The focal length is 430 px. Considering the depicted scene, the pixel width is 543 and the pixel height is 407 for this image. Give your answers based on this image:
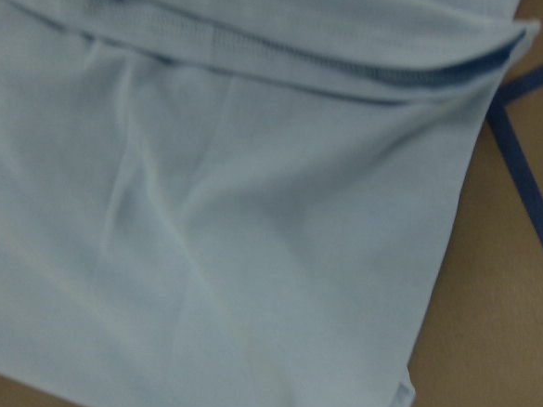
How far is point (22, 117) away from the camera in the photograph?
265 millimetres

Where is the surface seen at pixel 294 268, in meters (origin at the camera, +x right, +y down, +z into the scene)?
(0.013, 0.037, 0.245)

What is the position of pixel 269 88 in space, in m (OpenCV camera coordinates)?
(-0.001, -0.064, 0.240)

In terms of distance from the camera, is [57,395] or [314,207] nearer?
[314,207]

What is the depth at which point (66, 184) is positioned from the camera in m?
0.27

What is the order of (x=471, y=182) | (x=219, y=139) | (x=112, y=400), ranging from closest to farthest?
(x=471, y=182) < (x=219, y=139) < (x=112, y=400)

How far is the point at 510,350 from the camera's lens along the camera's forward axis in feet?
0.75

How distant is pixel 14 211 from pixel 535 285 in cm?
30.7

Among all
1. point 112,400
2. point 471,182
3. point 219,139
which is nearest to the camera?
point 471,182

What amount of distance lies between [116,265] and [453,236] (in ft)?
0.65

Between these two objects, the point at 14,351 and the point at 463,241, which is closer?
the point at 463,241

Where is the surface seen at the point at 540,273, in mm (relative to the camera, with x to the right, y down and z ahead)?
(142, 37, 224)

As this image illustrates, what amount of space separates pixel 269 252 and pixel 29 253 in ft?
0.51

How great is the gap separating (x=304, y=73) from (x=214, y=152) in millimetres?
67

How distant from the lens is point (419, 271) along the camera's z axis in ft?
0.77

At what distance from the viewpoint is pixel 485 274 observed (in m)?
0.23

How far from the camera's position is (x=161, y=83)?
0.25 metres

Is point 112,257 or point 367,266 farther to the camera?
point 112,257

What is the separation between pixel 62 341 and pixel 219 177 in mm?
151

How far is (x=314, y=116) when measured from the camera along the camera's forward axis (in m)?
0.24

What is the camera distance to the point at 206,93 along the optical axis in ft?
0.81

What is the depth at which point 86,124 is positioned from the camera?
0.26 meters

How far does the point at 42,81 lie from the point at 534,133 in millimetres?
280
